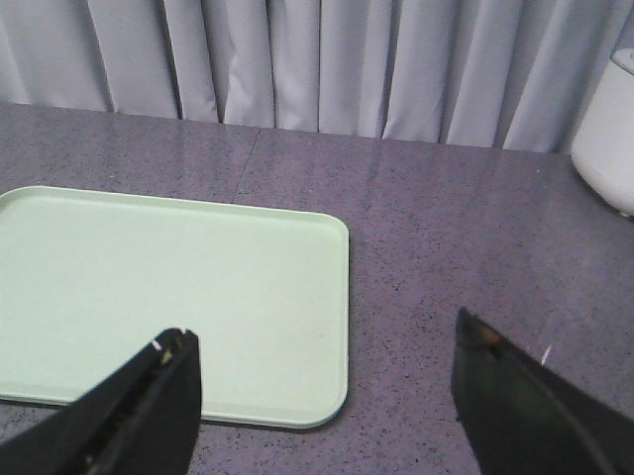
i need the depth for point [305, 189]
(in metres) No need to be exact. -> Depth: 0.61 m.
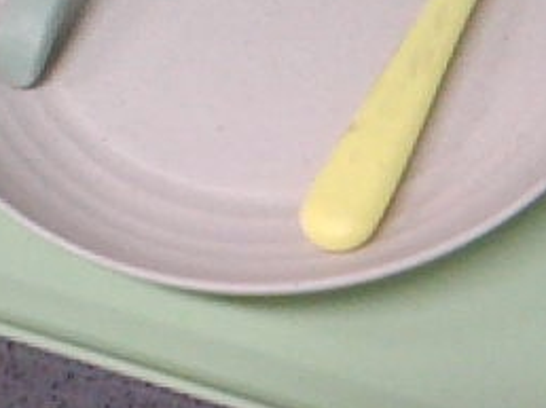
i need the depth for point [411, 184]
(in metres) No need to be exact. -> Depth: 0.30 m.
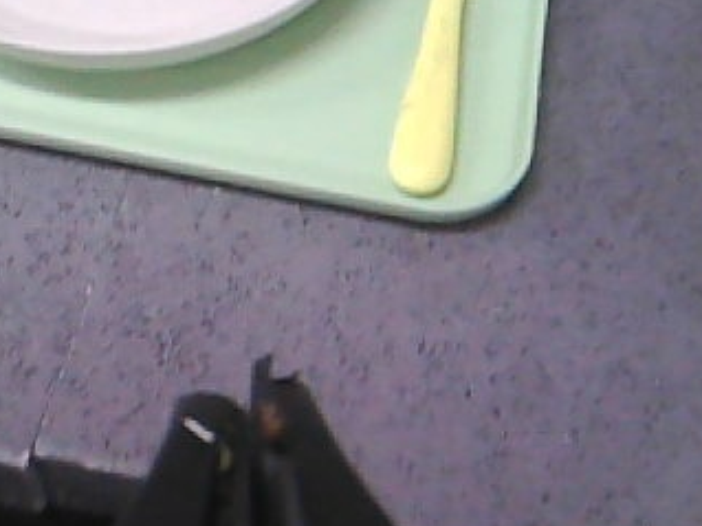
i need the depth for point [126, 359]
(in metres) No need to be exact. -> Depth: 0.34 m.
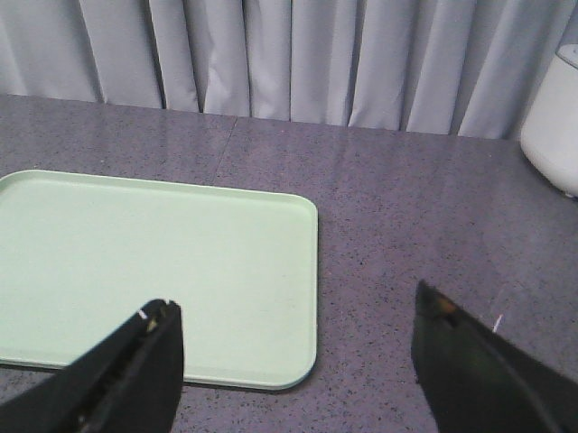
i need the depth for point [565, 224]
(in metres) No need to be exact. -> Depth: 0.55 m.
